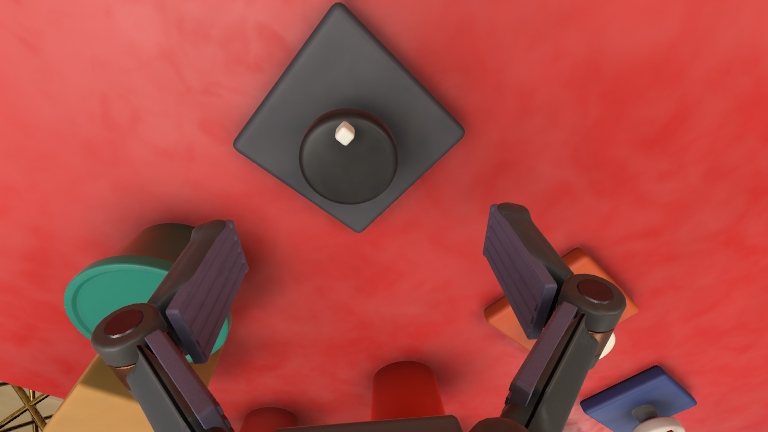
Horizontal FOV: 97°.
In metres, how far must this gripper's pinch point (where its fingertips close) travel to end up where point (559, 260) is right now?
0.069

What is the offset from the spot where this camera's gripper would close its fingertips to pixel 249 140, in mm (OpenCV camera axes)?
(-77, -55, 79)

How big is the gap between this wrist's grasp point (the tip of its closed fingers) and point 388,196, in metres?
0.111

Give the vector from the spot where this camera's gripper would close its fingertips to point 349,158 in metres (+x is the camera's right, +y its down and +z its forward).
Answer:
(-0.012, -0.040, 0.053)

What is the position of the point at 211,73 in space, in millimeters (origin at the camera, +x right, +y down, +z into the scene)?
(-105, -87, 209)

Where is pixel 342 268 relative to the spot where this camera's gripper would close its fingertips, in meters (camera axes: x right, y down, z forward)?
(-0.029, 0.039, 0.167)

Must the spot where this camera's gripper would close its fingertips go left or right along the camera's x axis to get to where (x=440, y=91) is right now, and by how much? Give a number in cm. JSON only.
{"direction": "right", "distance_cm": 4.4}

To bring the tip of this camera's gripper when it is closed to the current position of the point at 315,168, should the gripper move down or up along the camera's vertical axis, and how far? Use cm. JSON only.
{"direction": "up", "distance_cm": 3.4}

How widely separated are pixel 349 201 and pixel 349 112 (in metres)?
0.052

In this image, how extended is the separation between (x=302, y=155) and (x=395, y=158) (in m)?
0.051

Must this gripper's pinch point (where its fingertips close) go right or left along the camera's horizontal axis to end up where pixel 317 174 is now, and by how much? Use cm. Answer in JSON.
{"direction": "left", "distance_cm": 3.0}

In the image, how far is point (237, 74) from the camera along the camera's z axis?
21.0cm

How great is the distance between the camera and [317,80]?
0.198 m

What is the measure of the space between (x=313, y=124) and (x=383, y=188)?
0.173ft

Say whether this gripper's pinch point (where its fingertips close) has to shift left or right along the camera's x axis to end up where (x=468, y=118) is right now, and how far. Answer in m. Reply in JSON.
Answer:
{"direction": "right", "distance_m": 0.065}

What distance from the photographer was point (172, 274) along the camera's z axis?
103mm

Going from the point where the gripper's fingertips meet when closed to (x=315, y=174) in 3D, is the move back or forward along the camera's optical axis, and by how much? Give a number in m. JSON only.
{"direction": "forward", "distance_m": 0.057}

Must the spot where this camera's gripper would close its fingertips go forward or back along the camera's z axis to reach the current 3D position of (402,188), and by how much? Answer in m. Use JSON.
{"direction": "forward", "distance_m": 0.105}

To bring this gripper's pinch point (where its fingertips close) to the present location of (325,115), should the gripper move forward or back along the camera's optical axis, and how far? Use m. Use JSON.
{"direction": "forward", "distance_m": 0.046}

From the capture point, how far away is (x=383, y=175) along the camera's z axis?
196 millimetres
